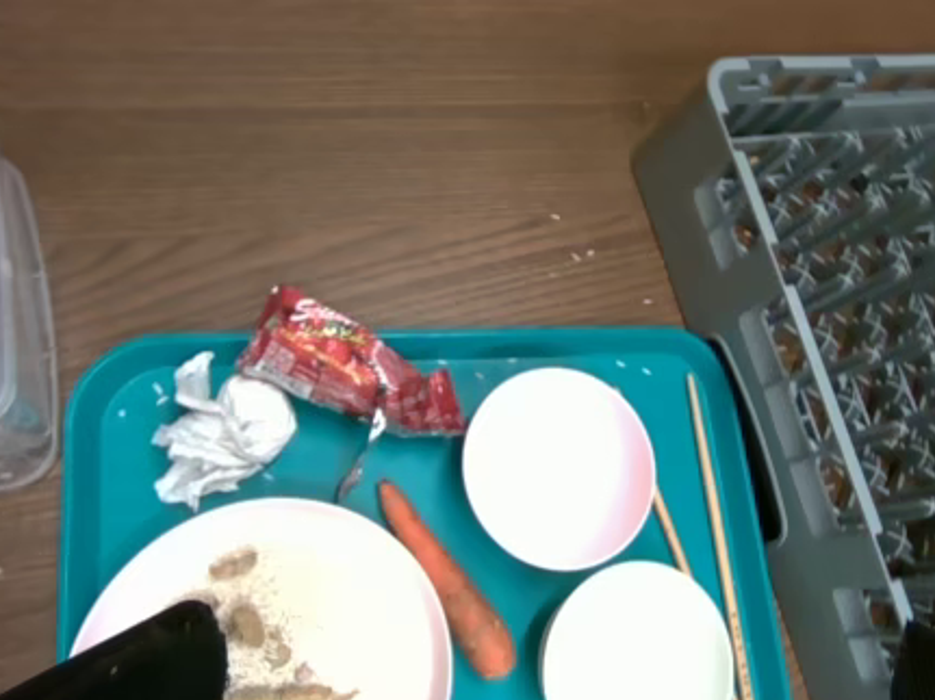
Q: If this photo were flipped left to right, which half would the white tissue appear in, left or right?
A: right
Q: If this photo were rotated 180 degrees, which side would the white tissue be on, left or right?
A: right
